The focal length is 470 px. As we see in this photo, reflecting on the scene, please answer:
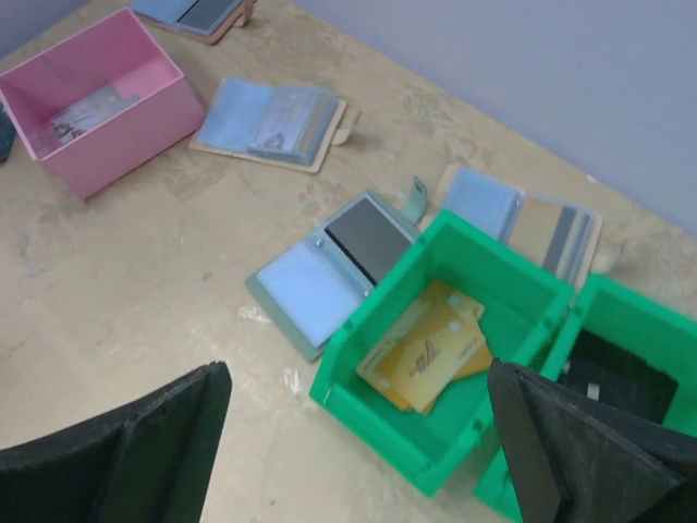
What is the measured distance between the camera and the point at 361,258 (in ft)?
1.470

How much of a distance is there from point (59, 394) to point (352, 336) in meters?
0.289

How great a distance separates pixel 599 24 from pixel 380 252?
0.846 feet

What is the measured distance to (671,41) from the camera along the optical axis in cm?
33.2

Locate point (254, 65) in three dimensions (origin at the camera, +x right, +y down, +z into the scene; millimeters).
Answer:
(-117, -244, 594)

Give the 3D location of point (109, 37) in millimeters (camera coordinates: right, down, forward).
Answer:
(-281, -263, 564)

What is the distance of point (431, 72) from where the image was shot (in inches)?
21.37

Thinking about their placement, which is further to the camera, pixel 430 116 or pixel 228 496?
pixel 430 116

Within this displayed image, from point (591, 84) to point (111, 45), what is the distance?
53.2cm

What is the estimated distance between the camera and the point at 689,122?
363mm

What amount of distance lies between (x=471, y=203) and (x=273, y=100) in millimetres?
254

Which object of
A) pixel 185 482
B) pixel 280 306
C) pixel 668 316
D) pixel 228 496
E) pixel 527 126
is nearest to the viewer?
pixel 185 482

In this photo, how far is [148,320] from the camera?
0.459 metres

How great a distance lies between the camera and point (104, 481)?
0.253ft

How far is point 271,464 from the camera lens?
38.9 centimetres

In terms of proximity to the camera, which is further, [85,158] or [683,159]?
[85,158]

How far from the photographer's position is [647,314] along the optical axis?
33.2 centimetres
